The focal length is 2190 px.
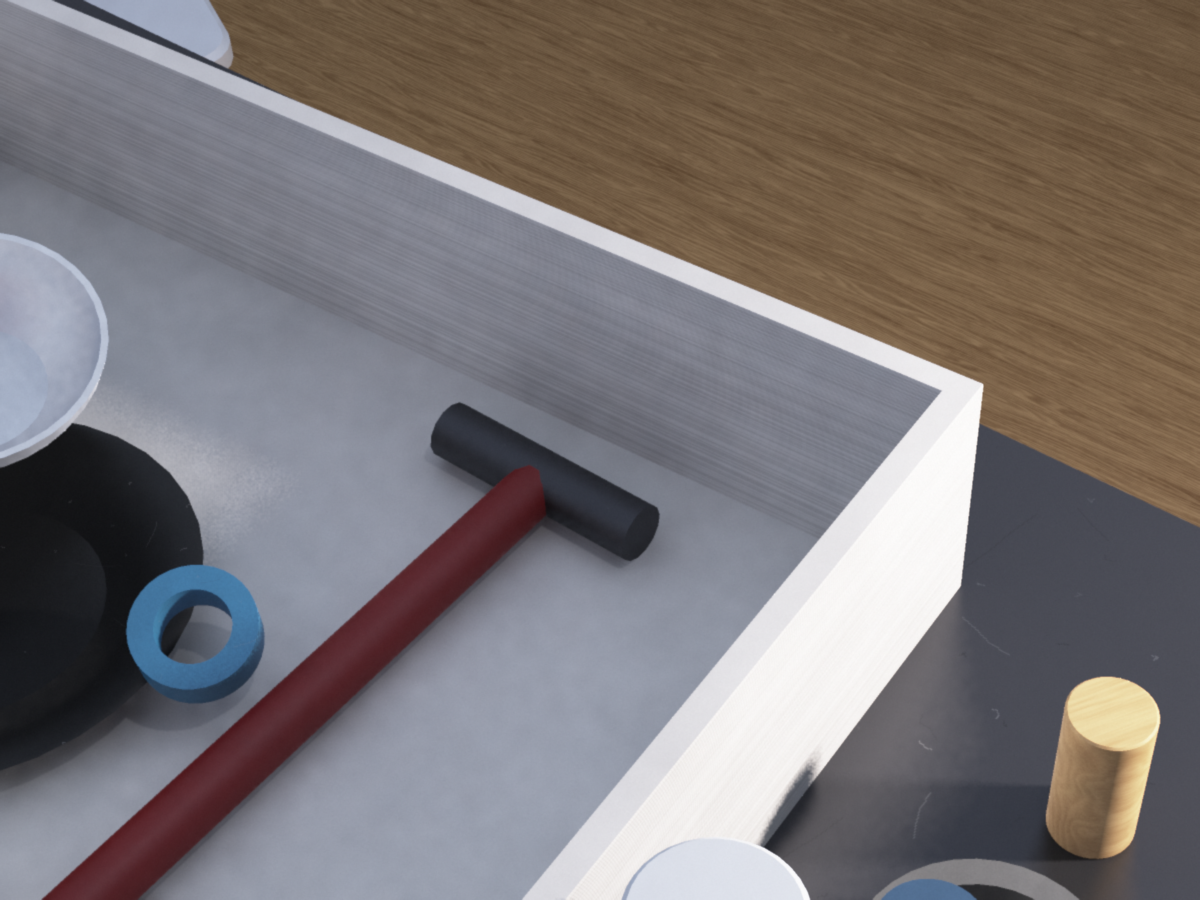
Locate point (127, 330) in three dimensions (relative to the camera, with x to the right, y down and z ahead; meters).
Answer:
(-0.233, -0.059, 1.076)

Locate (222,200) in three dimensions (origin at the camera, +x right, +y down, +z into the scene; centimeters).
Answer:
(-18.5, -12.3, 107.3)

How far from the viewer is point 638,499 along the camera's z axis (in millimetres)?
947

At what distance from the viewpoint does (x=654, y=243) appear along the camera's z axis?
8.336 ft

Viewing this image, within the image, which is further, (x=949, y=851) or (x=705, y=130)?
(x=705, y=130)

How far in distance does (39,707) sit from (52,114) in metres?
0.356

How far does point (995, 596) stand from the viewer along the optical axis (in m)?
0.936

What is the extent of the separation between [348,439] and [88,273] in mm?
190

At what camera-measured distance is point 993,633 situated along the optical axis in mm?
922

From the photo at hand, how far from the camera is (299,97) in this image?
277.2 cm

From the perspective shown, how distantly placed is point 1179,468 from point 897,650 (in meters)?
1.435

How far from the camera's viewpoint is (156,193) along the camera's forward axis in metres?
1.105

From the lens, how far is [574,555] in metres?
0.959

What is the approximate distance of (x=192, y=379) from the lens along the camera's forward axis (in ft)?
3.443

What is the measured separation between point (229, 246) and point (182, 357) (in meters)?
0.069

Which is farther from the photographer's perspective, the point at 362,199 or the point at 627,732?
the point at 362,199

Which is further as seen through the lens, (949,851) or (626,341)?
(626,341)
